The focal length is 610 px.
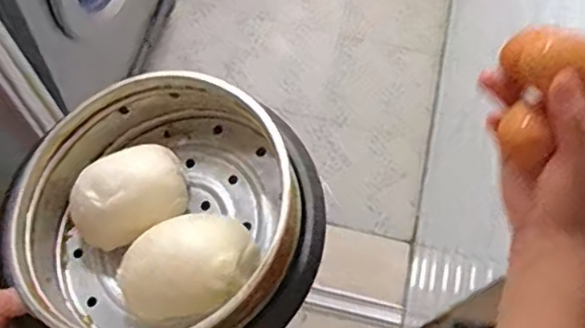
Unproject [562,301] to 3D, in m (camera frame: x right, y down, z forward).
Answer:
(0.173, 0.088, 0.387)

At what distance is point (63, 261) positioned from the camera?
54.4 cm

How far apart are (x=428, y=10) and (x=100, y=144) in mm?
1454

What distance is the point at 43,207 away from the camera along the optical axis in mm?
537

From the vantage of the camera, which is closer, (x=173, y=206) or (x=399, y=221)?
(x=173, y=206)

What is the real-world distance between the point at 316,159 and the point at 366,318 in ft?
1.390

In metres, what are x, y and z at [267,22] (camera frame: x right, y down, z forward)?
(-0.072, -0.413, 1.791)

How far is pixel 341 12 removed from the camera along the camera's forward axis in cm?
182.6

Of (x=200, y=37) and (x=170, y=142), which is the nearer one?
(x=170, y=142)

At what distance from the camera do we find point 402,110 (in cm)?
168.1

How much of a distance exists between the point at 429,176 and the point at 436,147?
3.44 inches

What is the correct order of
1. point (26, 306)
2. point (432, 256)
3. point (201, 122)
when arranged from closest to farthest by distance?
point (26, 306) < point (201, 122) < point (432, 256)

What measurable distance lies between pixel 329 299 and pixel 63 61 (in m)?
0.821

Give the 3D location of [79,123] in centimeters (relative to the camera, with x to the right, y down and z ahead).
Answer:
(-19.1, -3.6, 54.4)

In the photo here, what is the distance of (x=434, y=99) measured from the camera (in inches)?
65.71

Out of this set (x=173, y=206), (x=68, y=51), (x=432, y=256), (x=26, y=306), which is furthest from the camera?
(x=432, y=256)

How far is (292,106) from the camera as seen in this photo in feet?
5.490

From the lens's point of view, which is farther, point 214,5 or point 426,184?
point 214,5

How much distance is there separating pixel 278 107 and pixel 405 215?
455 mm

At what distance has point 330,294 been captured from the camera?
59.21 inches

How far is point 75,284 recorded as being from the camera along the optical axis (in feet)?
1.762

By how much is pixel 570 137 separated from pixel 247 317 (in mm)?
267

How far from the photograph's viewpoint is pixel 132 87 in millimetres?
540
